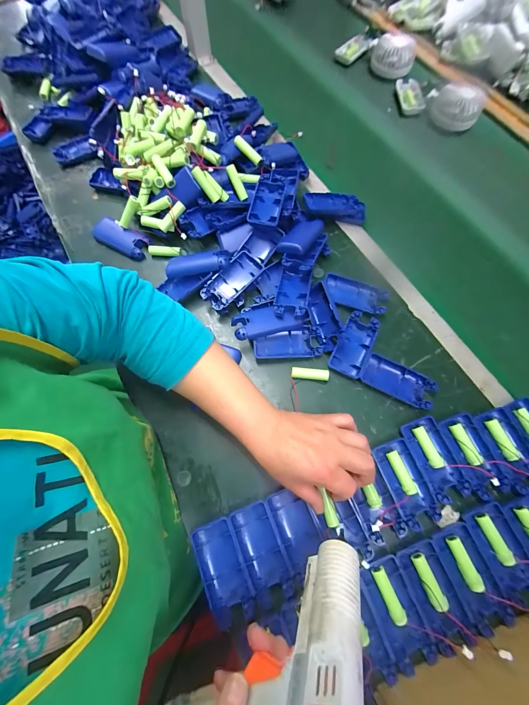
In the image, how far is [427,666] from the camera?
0.273 metres

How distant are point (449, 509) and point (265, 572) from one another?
22.9 centimetres

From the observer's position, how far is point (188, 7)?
66.2cm

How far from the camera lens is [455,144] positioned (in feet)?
1.756

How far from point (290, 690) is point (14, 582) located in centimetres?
19.8

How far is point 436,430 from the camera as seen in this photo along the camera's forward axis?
34.5 centimetres

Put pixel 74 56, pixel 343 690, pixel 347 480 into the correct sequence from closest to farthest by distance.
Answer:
pixel 343 690 → pixel 347 480 → pixel 74 56

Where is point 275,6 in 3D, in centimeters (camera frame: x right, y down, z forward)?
(2.9, -89.0, 70.8)

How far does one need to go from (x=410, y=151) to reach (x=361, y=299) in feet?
1.210

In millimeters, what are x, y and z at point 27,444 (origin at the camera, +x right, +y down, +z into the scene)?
(-155, 60, 180)

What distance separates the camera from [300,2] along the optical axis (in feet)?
2.320

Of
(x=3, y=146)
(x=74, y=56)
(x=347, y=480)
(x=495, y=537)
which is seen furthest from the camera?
(x=3, y=146)

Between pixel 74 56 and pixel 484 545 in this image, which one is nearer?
pixel 484 545

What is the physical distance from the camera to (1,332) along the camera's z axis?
180mm

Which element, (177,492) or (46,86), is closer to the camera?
(177,492)

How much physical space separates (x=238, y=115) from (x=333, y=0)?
1.706 feet

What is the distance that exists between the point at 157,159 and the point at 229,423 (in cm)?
40.3

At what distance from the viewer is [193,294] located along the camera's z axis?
0.405 m

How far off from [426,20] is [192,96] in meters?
0.583

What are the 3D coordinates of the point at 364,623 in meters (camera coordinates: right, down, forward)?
(0.104, 0.282, 0.287)

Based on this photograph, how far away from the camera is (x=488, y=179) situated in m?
0.506

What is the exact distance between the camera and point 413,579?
298mm

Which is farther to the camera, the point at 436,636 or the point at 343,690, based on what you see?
the point at 436,636
